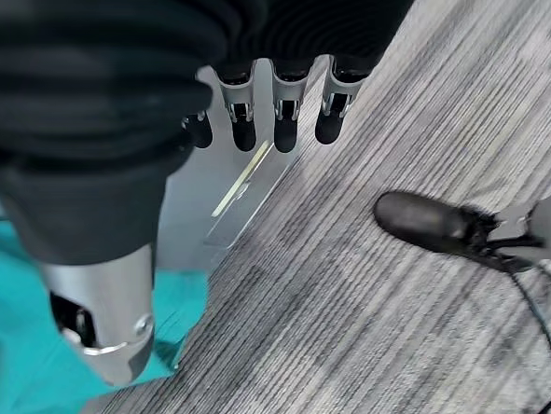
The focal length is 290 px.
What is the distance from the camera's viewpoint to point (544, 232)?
24.6cm

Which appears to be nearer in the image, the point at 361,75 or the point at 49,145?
the point at 49,145

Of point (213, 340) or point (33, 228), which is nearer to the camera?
point (33, 228)

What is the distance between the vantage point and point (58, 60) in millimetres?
39

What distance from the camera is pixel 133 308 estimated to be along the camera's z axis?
67mm

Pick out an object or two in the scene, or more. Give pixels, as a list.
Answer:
- teal cloth (16,355)

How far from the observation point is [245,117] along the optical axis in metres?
0.168

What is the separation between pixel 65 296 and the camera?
0.193 feet

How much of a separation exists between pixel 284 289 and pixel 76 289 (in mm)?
351

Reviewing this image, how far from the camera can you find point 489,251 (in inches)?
13.30

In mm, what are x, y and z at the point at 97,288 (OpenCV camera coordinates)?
(-37, 17, 59)

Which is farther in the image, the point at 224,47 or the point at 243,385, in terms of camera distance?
the point at 243,385

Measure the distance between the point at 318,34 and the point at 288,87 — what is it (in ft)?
0.222

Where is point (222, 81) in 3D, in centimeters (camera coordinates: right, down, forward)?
(-2.6, -6.0, 14.4)

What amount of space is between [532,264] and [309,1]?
15.97 inches

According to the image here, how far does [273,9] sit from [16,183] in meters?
0.063

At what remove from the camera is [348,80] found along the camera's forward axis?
0.443ft

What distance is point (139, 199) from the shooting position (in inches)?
2.22
